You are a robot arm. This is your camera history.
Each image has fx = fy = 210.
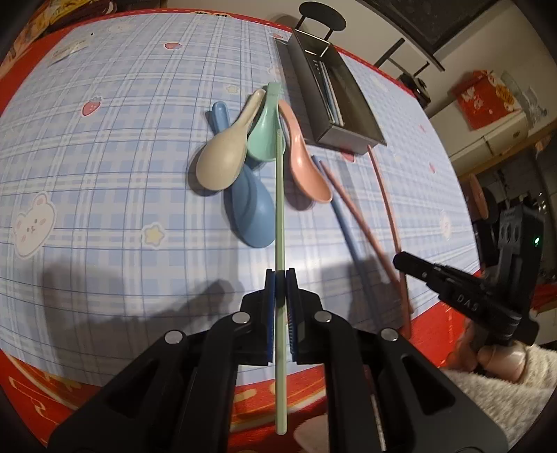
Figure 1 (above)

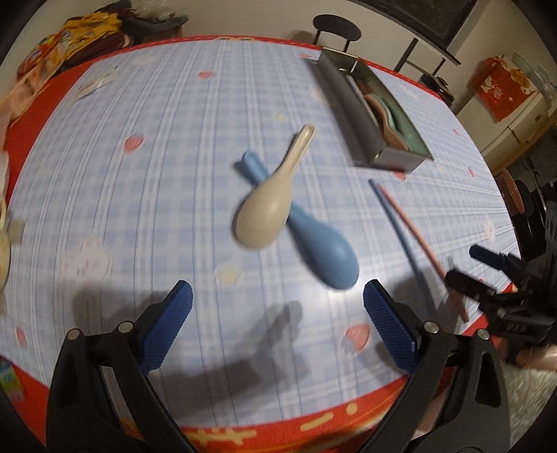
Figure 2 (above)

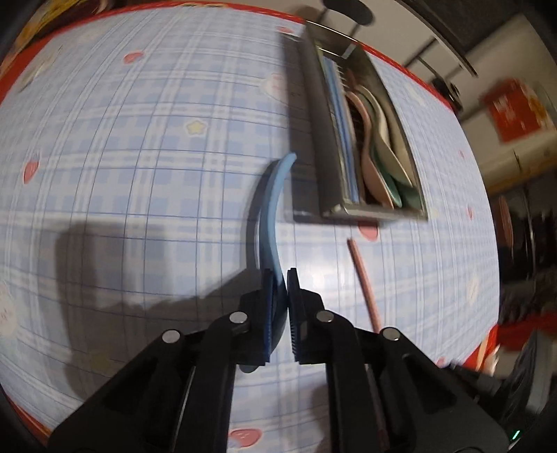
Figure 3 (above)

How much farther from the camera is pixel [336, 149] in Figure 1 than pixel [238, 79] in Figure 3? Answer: 0.08 m
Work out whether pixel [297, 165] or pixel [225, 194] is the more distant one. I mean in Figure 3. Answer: pixel [297, 165]
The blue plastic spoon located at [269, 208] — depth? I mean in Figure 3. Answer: 0.13 m
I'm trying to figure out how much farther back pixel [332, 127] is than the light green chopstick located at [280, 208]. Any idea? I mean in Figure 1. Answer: 0.07 m
